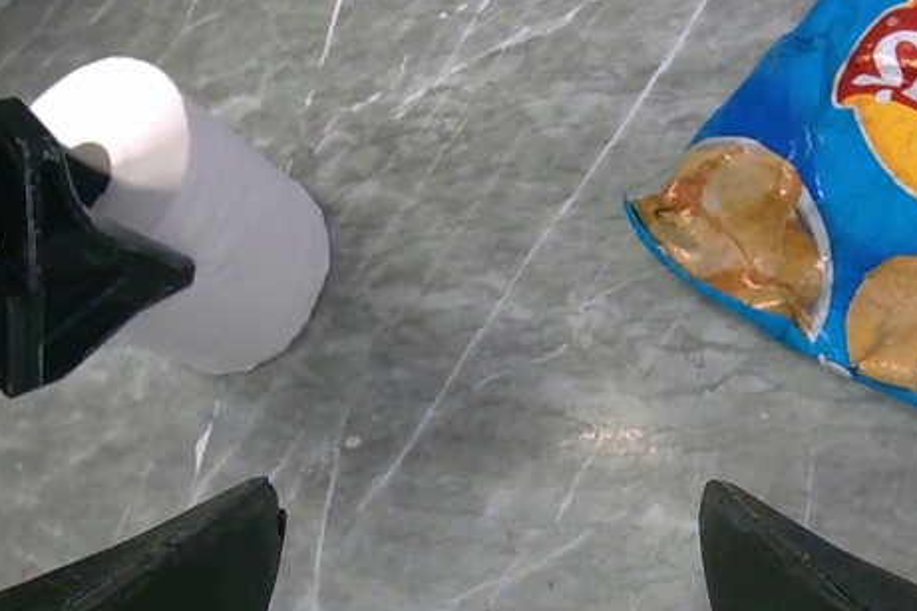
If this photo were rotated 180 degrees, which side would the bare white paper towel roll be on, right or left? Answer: Right
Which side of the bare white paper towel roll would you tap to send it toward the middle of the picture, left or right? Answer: Left
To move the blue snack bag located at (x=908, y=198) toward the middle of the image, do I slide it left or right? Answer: Left
